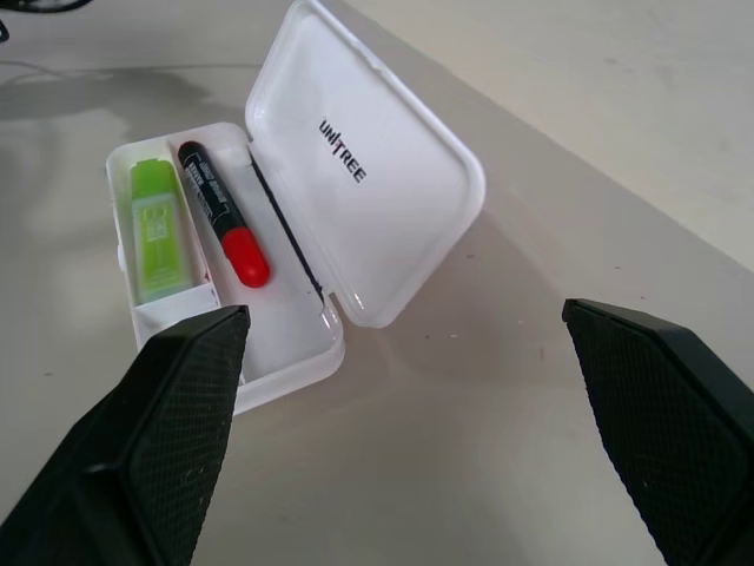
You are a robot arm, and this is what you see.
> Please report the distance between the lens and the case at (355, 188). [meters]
About 0.222 meters.
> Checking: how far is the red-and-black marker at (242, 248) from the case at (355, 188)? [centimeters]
6.7 centimeters or so.
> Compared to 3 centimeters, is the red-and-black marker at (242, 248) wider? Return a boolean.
false
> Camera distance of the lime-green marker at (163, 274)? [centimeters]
22.8 centimeters.
